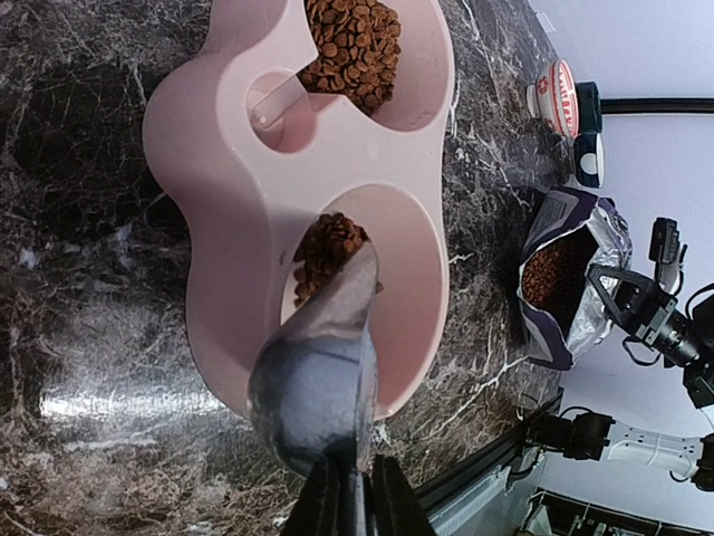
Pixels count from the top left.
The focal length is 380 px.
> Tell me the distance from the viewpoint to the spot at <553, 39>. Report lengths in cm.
Around 61.0 cm.
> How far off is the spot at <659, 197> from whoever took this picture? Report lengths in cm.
Around 69.0 cm.
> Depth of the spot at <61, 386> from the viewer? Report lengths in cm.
Around 12.8 cm.
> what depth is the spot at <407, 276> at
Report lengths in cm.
Around 23.6 cm.
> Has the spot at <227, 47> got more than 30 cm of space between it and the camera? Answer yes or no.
No.
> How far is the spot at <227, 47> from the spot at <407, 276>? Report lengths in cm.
Around 16.4 cm.
